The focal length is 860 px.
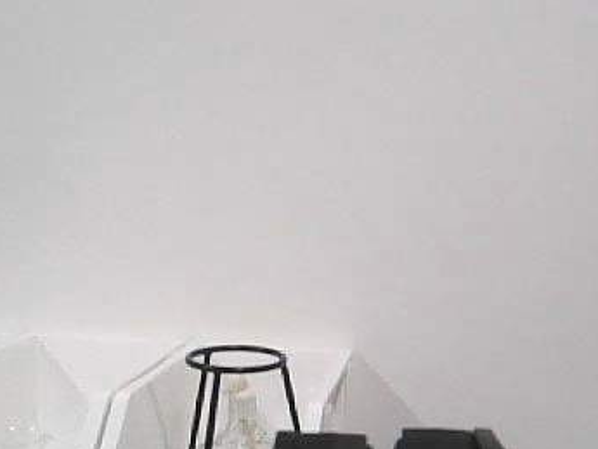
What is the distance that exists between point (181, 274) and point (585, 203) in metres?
0.384

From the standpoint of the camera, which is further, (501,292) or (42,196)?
(42,196)

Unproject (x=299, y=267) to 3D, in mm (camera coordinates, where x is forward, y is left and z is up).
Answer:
(815, 0, -41)

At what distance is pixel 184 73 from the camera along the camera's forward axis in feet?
2.688

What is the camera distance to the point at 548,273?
0.776 metres

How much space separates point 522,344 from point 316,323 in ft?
0.641

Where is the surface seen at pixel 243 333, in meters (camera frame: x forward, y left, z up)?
(0.830, 0.053, -0.105)

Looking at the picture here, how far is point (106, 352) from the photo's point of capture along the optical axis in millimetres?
842

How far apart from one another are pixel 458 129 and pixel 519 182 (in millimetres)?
74

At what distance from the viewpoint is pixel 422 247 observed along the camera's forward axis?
0.794m

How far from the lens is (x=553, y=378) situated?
78.2 centimetres

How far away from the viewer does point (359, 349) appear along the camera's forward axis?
2.663 feet

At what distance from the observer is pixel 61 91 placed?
840 millimetres

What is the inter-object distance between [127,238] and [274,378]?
22.7 centimetres

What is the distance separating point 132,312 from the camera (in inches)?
33.32

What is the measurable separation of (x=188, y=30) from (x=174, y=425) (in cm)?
35.8

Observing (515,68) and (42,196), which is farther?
(42,196)

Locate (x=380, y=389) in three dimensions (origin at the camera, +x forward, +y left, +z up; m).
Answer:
(0.811, -0.077, -0.157)

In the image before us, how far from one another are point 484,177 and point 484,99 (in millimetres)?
70

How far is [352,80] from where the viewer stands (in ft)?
2.604
